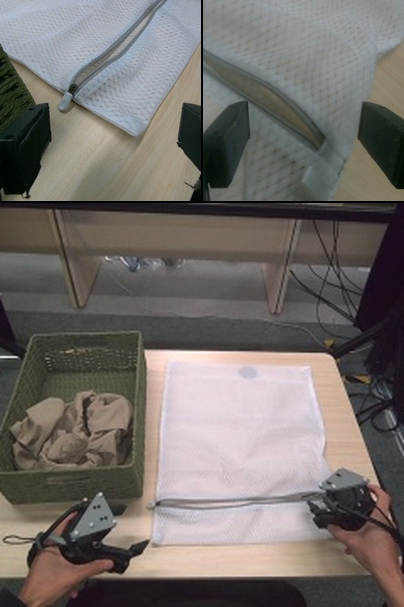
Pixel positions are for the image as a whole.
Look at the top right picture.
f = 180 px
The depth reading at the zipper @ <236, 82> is 11 centimetres.
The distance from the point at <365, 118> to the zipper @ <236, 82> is 8 centimetres.
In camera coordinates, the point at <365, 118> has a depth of 10 centimetres.
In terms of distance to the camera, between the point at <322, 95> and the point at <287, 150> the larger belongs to the point at <322, 95>.
